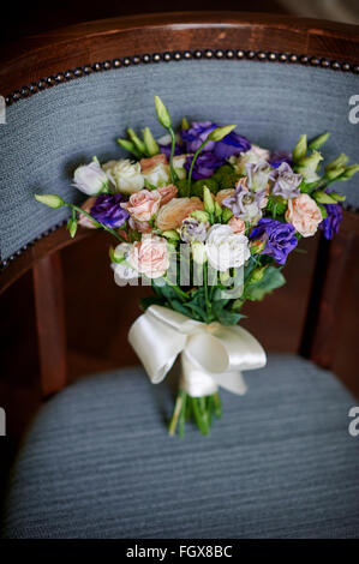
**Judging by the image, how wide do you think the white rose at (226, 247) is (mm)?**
53 mm

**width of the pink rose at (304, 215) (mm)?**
48 mm

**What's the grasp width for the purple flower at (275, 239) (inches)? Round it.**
2 in

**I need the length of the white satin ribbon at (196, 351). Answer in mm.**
182 mm

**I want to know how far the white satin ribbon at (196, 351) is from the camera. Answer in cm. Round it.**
113 cm

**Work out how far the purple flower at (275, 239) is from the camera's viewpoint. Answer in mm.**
968 mm

